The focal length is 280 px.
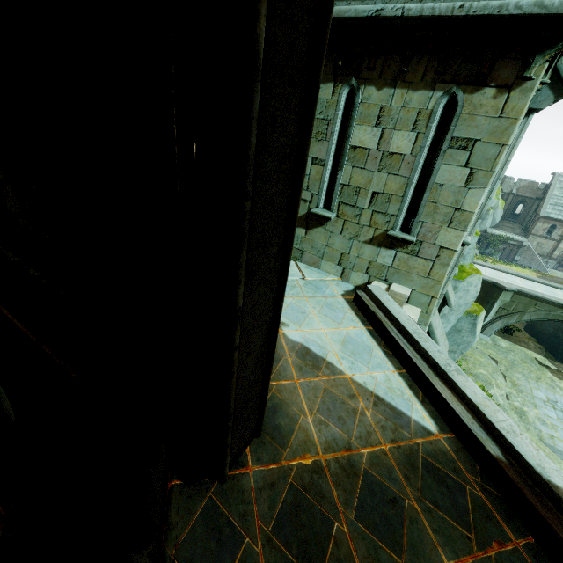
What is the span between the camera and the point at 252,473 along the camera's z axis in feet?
8.41

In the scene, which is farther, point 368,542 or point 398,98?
point 398,98

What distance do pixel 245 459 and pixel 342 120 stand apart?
5411 millimetres

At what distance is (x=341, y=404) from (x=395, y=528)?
1184 mm

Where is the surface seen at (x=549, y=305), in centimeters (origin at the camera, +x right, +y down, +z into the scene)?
(1986, 179, 2088)

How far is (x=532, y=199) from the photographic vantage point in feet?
154

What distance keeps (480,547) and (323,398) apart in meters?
1.74

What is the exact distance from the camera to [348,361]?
3984 millimetres

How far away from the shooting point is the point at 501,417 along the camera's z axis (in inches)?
120

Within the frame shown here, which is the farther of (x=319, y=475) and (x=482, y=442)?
(x=482, y=442)

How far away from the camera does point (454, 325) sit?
584 inches

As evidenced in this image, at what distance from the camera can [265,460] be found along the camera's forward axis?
268 centimetres

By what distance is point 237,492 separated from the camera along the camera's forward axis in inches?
95.1

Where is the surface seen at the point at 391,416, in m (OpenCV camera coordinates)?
(1.28, 1.58, 3.29)

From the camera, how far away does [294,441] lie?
9.42ft

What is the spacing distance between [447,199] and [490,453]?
3627 mm

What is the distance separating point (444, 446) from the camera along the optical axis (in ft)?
10.0

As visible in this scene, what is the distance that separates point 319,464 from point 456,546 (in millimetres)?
1207

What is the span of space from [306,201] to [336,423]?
4335 millimetres

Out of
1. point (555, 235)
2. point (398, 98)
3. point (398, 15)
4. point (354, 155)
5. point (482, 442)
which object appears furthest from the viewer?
point (555, 235)

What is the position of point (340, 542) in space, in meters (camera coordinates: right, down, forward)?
(0.47, 2.06, 2.22)

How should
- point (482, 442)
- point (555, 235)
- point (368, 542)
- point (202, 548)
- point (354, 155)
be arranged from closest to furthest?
point (202, 548), point (368, 542), point (482, 442), point (354, 155), point (555, 235)

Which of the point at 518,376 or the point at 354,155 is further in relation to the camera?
the point at 518,376
